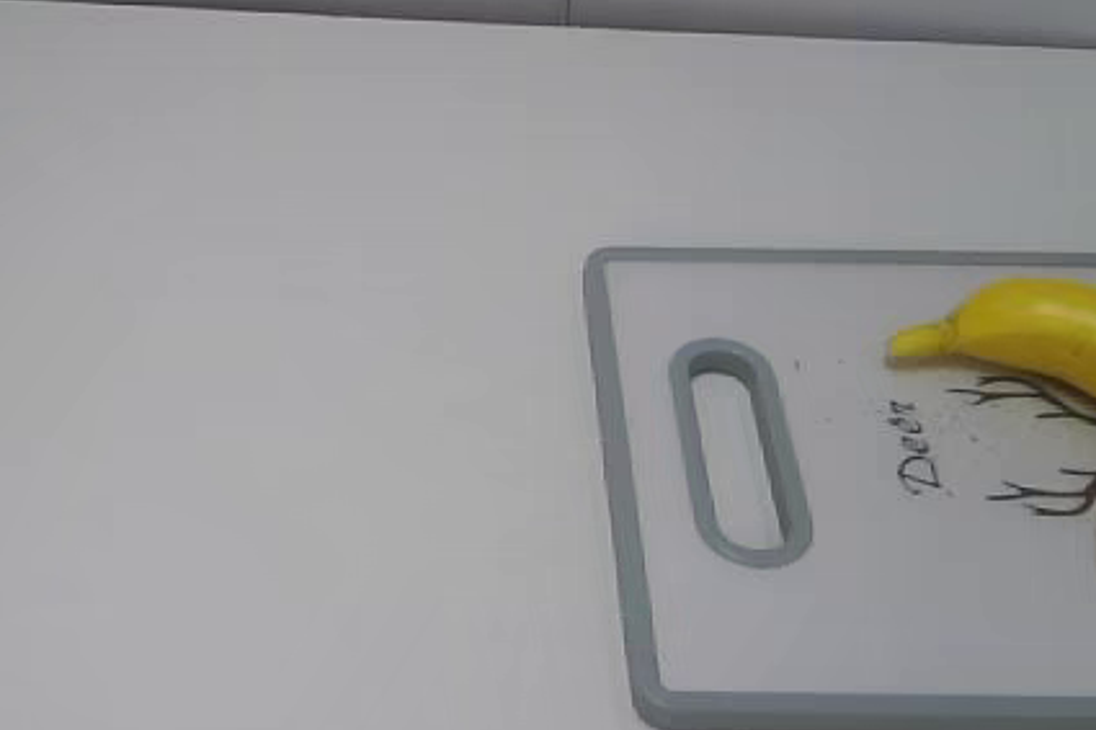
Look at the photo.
**Please compute the straight-line distance between the banana at (1089, 336) and the handle at (705, 357).**
0.135 metres

**would the handle be more than 0.09 metres across
Yes or no?**
no

